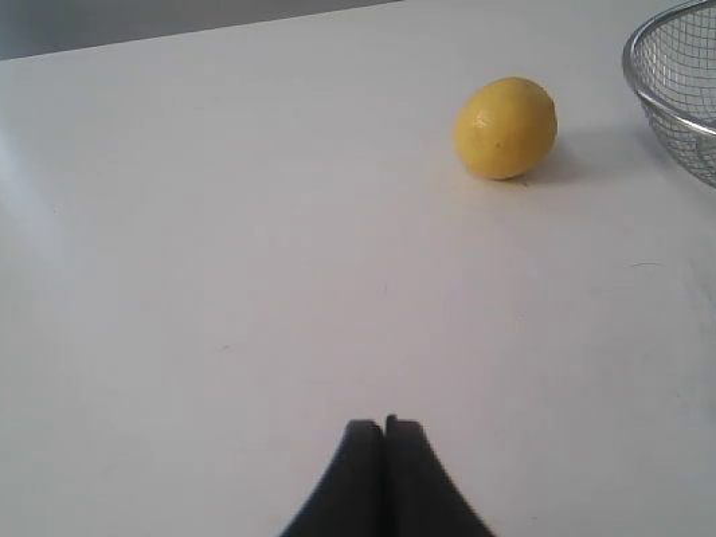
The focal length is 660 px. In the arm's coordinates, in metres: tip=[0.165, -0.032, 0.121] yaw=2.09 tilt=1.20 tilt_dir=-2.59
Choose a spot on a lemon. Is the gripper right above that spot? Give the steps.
Lemon: at (507, 128)
Spot straight below the gripper: below the picture
Error right in the picture ≈ 0.067 m
Error up in the picture ≈ 0.271 m
Picture right, in the arm's axes = (cos(yaw), sin(yaw)) = (cos(2.09), sin(2.09)) = (-0.496, 0.868)
Picture up, in the arm's axes = (-sin(yaw), cos(yaw)) = (-0.868, -0.496)
Move = error right × picture right + error up × picture up = 0.067 × (-0.496, 0.868) + 0.271 × (-0.868, -0.496) = (-0.268, -0.076) m
New position = tip + move = (0.165, -0.032) + (-0.268, -0.076) = (-0.103, -0.108) m
Distance to move = √((-0.268)² + (-0.076)²) = 0.279 m
Lined up (within 0.02 m)? 0.279 ≥ 0.02, so no
